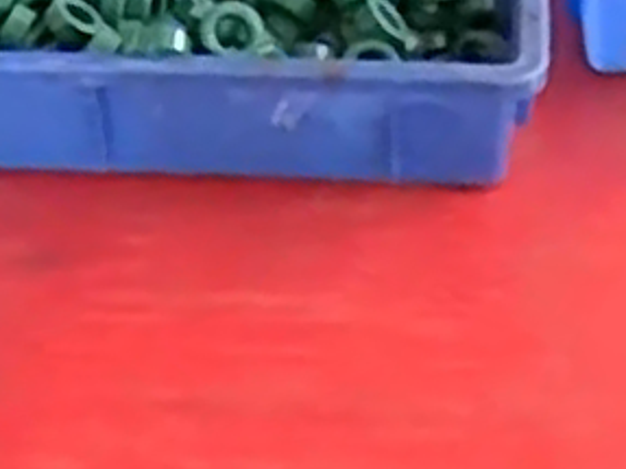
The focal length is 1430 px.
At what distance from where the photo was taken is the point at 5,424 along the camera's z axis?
0.605 metres

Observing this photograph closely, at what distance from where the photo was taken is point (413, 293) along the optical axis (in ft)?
2.169

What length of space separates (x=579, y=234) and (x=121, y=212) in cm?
22.1

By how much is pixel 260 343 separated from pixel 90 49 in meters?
0.182

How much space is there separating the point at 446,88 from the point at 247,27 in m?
0.107

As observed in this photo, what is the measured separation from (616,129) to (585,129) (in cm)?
1.5

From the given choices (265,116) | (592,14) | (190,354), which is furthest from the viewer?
(592,14)

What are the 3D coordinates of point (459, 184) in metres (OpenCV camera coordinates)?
(0.073, -0.025, 0.727)

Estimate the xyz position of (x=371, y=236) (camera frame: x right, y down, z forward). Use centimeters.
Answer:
(2.8, 0.1, 69.8)

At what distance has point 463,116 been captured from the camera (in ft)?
2.259

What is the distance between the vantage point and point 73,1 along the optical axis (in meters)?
0.754

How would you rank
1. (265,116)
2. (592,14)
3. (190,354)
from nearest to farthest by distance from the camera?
(190,354) → (265,116) → (592,14)

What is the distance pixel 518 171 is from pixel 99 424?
260mm

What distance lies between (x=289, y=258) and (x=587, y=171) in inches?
6.35

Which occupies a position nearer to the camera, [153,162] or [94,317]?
[94,317]

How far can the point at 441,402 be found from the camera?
608mm

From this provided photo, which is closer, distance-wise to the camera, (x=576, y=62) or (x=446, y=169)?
(x=446, y=169)

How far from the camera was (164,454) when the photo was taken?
23.07 inches

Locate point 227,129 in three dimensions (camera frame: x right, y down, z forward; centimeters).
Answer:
(-4.2, -5.2, 71.3)

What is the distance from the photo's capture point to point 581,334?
2.077 ft

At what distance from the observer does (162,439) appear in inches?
23.25

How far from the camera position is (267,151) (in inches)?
28.40

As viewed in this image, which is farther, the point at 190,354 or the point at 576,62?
the point at 576,62
